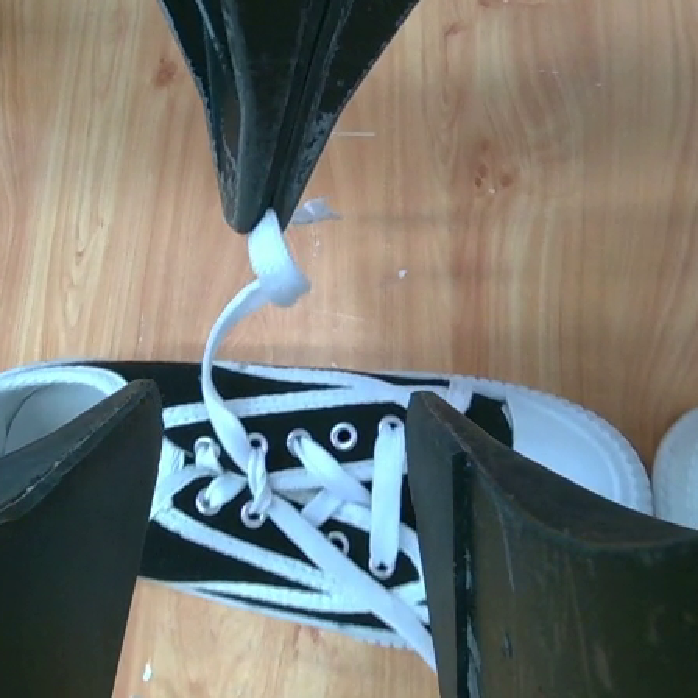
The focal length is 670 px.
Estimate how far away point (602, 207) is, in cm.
26.8
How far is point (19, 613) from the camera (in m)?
0.075
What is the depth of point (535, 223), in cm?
27.4
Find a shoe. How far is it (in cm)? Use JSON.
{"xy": [321, 416], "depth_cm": 22.0}
